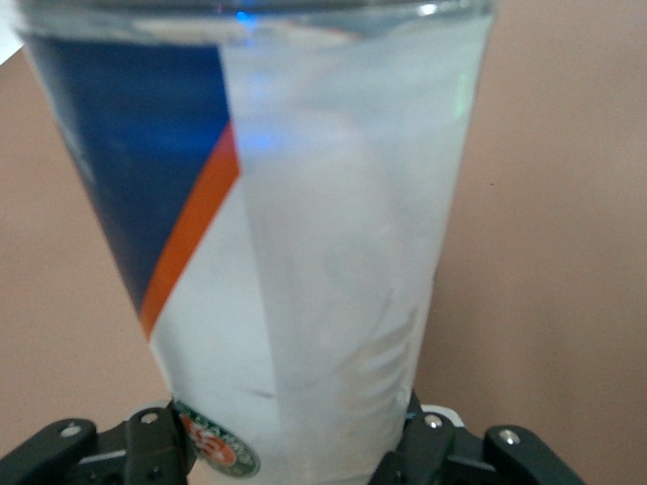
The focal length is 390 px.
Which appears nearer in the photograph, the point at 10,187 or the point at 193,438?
the point at 193,438

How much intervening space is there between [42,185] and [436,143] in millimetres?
359

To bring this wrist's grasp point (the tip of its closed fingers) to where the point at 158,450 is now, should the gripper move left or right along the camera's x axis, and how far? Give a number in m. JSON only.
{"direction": "left", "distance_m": 0.031}

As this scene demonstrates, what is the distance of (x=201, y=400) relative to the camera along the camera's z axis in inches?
3.51

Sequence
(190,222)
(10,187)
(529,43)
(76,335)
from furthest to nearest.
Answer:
1. (529,43)
2. (10,187)
3. (76,335)
4. (190,222)

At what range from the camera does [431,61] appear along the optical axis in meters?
0.252

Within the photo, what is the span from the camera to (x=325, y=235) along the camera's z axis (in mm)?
60

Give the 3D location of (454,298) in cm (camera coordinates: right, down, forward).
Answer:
(11.4, 4.6, 34.9)

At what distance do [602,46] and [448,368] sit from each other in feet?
1.954

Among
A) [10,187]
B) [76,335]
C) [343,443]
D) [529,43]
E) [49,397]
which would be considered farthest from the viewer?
[529,43]

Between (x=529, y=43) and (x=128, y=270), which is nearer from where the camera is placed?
(x=128, y=270)

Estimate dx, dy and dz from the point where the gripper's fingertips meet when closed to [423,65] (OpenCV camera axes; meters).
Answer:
(0.058, -0.152, 0.029)

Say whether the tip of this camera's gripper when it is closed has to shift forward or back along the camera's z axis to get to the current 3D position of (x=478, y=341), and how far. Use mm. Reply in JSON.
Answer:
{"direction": "forward", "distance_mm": 166}

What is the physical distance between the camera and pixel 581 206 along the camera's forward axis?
423 mm

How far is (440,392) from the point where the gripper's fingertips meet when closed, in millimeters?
180

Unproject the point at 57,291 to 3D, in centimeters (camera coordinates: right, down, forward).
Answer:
(-21.8, 3.6, 31.3)

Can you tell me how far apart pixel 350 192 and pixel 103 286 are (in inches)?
12.73

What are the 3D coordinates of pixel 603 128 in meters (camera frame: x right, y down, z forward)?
(0.354, -0.151, 0.497)

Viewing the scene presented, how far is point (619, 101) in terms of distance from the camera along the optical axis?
53.1 cm

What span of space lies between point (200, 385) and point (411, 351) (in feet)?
0.529

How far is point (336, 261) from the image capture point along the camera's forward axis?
0.208ft

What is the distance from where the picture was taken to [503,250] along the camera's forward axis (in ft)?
1.255

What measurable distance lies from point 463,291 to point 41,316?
0.349m

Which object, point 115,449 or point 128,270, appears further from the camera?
point 115,449

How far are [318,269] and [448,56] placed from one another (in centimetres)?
31.6

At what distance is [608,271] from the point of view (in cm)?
38.2

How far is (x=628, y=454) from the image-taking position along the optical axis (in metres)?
0.295
